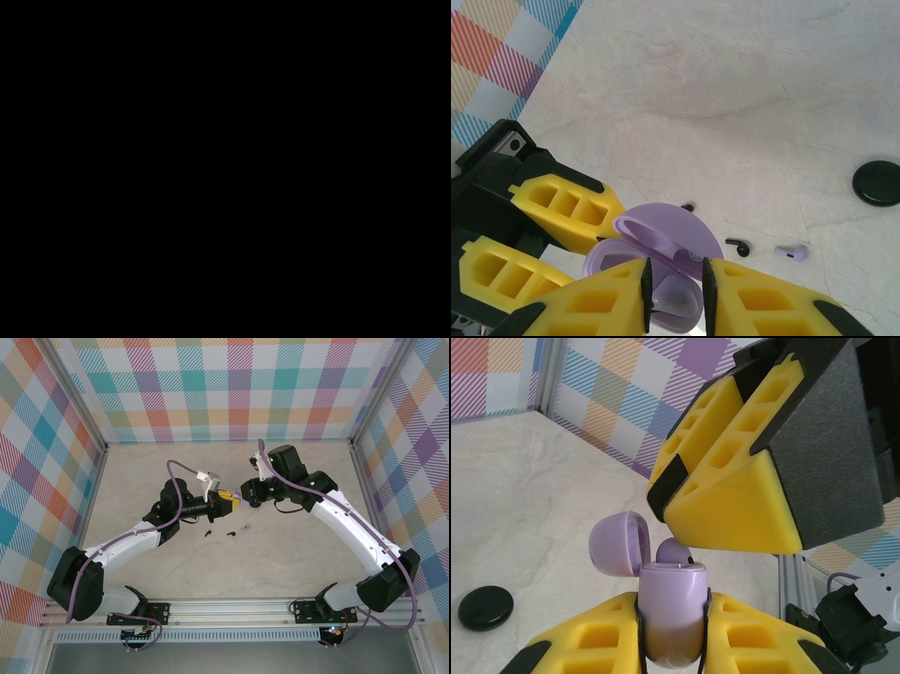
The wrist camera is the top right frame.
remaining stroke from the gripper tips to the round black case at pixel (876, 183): 18 centimetres
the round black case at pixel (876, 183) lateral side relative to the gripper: right
